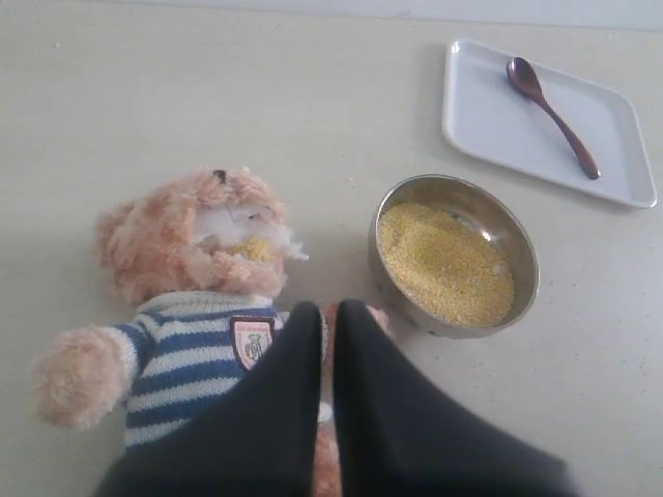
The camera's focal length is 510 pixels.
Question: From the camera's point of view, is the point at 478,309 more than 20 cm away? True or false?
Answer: True.

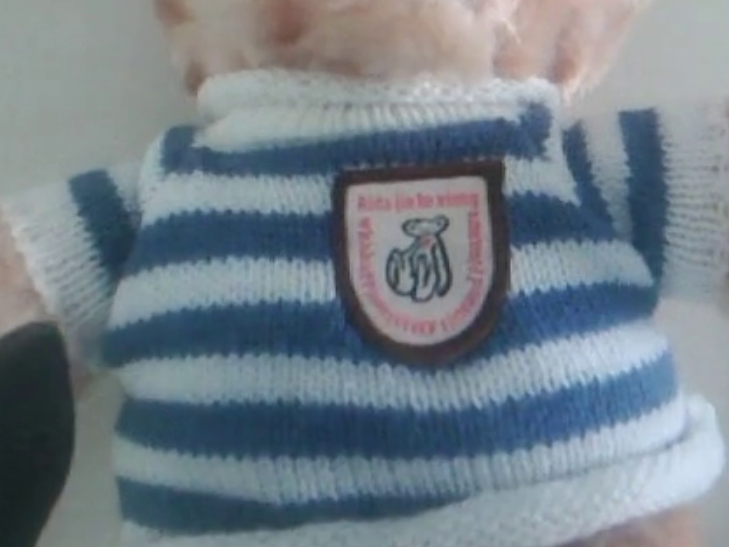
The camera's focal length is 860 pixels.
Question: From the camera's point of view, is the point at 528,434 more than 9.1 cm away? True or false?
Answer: True.

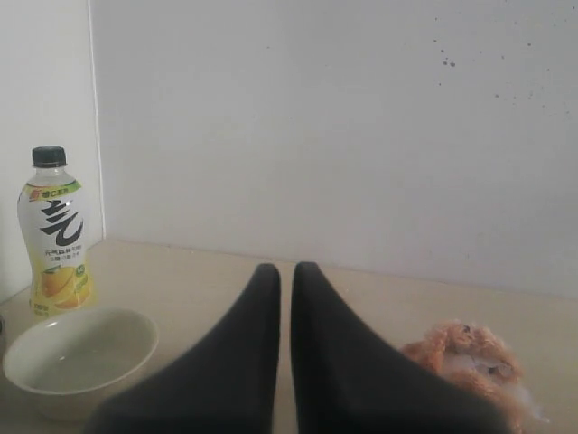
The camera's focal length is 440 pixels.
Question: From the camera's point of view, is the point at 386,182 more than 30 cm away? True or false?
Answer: True.

